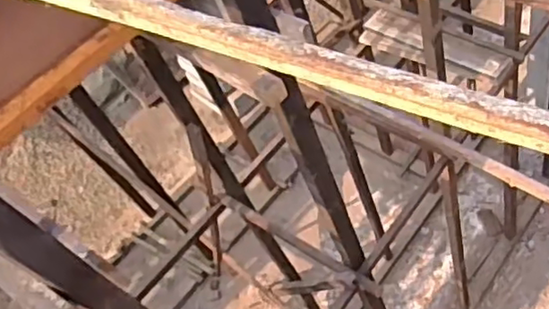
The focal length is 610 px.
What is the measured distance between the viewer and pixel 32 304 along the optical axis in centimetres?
120.2

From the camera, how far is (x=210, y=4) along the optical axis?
148.7cm

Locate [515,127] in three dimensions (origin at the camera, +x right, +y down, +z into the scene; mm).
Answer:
(250, -28, 598)

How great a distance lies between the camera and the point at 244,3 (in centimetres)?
126.4

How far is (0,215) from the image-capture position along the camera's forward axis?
106.2 centimetres

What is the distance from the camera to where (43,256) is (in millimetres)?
1165

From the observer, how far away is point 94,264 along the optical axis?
115.1 centimetres

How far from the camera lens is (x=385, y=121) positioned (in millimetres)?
2393

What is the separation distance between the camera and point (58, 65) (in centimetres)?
133.4

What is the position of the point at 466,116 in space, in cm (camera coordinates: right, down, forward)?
(20.5, -4.1, 62.6)

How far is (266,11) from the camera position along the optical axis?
1.32 meters

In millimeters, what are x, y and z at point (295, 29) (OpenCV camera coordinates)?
(56, -261, 1307)
